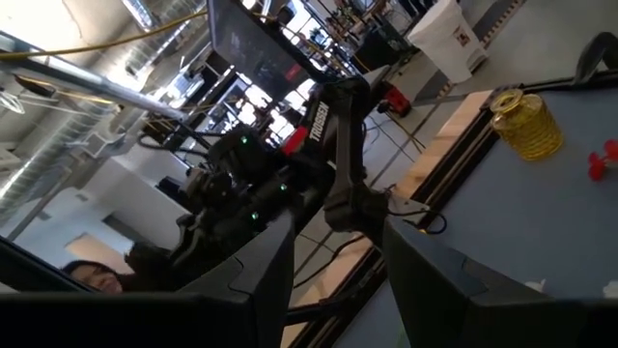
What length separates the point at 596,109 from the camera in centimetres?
44.2

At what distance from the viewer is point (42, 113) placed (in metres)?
3.494

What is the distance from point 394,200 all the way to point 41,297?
635 mm

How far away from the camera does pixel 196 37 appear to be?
14.576 ft

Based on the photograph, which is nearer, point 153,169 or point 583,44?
point 583,44

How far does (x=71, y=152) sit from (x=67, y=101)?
0.883m

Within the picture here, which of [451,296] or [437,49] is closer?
[451,296]

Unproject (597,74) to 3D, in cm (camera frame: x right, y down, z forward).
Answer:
(42.3, -14.8, 46.2)

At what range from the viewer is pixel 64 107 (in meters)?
3.507

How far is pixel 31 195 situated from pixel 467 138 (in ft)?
17.069

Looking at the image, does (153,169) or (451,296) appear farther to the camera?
(153,169)

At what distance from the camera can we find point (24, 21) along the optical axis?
2.589 metres

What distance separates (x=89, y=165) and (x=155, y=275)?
516.9 cm

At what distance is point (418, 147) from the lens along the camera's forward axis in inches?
97.63

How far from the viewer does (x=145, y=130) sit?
4780 mm

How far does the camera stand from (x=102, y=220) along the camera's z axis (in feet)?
14.942

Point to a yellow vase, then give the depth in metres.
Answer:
(526, 127), 0.441 metres

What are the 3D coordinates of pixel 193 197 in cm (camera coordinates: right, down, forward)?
(-14.4, 2.8, 38.1)
